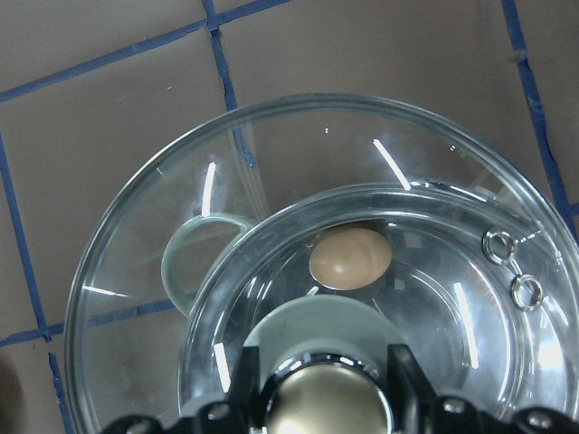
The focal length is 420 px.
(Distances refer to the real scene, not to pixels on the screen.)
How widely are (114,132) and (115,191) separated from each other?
55 millimetres

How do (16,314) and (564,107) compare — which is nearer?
(564,107)

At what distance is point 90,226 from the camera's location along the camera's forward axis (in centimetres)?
40.1

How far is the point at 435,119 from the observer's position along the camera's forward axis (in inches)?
8.07

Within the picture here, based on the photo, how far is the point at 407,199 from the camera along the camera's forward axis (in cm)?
23.1

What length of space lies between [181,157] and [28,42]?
1.032 ft

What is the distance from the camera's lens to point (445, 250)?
0.246 metres

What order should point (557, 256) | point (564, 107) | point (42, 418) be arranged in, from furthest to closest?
1. point (42, 418)
2. point (564, 107)
3. point (557, 256)

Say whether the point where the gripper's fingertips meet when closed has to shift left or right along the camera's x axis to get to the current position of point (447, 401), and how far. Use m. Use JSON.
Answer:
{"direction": "right", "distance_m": 0.030}

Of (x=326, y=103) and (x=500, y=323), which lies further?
(x=500, y=323)

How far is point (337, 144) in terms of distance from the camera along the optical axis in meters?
0.355

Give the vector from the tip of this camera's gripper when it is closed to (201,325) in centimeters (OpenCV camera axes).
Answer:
(-6.5, 0.5, 8.3)

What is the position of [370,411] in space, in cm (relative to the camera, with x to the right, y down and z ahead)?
(2.4, 6.3, 13.3)

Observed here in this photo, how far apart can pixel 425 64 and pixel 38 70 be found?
14.34 inches

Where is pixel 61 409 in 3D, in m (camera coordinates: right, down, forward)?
(-0.232, 0.193, 0.412)

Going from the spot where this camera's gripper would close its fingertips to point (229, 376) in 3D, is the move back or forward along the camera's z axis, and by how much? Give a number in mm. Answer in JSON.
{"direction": "forward", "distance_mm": 83}

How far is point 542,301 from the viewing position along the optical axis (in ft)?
0.702

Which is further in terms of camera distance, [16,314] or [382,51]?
[16,314]

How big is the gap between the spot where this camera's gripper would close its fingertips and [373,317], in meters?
0.028

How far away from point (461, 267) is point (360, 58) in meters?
0.200

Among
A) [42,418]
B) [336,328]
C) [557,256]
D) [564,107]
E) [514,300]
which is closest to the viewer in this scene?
[336,328]

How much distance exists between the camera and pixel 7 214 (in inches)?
16.40

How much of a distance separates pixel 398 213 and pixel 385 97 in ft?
0.496

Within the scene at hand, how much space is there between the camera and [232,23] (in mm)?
371

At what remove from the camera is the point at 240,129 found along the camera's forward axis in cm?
21.0

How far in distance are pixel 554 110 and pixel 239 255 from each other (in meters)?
0.271

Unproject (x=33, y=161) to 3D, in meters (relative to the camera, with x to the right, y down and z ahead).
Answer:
(-0.257, -0.052, 0.410)
